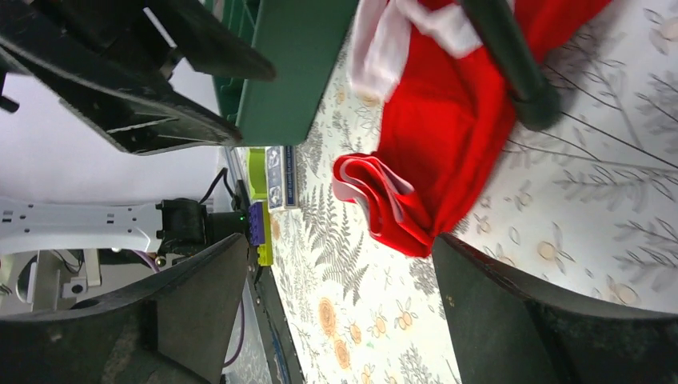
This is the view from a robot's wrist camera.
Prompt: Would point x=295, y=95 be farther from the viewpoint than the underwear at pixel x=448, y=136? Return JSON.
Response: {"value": true}

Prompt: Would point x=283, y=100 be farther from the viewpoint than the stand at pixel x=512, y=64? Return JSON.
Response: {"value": true}

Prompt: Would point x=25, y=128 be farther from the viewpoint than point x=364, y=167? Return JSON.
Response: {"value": true}

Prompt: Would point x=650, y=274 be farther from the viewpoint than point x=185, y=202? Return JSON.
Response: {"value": false}

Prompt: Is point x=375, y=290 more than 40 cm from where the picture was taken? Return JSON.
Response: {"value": false}

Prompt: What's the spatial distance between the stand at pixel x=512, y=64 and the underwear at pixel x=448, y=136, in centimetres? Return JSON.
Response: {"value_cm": 7}

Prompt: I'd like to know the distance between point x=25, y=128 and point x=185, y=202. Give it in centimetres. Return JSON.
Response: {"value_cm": 37}

